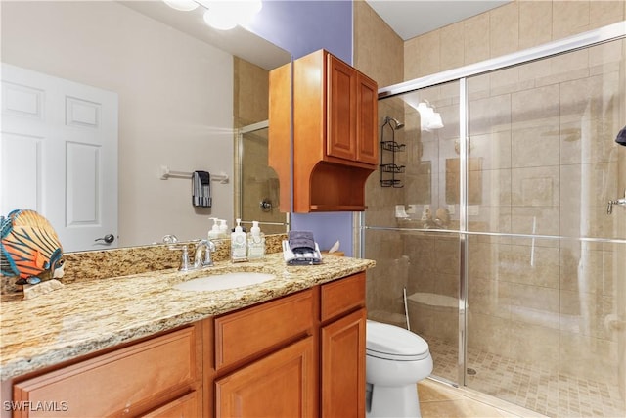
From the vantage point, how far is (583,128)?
79.3 inches

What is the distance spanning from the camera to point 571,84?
6.82 feet

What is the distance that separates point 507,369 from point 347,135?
1.98 meters

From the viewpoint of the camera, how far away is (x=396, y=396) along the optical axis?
5.32ft

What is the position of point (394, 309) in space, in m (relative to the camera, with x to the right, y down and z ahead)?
(0.66, 0.82, 2.55)

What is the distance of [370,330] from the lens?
1.87 metres

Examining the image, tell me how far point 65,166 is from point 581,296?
2881mm

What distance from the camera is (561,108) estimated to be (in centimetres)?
211

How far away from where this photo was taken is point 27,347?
0.57 m

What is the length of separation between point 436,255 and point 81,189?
7.30 feet

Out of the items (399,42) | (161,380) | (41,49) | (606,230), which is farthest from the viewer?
(399,42)

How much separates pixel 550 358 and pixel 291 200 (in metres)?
2.09

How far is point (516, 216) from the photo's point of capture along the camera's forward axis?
88.3 inches

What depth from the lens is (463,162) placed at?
2.19 meters

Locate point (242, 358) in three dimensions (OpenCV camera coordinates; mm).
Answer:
(-206, 434, 913)

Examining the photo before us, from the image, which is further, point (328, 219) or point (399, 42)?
point (399, 42)

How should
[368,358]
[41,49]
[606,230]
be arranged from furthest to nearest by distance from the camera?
[606,230] → [368,358] → [41,49]

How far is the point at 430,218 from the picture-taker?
235cm

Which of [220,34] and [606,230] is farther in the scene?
[606,230]

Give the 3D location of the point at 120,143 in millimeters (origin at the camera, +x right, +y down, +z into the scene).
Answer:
(-704, -240, 1153)

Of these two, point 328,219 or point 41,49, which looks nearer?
point 41,49

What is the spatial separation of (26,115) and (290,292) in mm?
965

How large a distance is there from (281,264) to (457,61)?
2.41m
